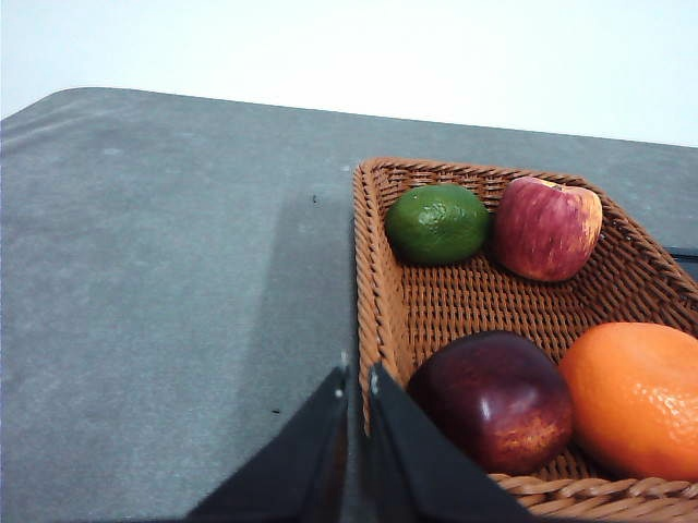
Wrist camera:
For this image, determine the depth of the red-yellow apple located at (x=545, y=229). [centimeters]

32.9 centimeters.

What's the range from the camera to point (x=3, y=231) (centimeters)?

36.7 centimeters.

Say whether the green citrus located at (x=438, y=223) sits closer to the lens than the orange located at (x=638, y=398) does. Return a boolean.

False

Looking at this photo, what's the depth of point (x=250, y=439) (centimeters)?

24.2 centimeters.

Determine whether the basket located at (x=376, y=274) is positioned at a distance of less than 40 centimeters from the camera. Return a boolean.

True

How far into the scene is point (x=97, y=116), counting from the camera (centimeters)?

59.4 centimeters.

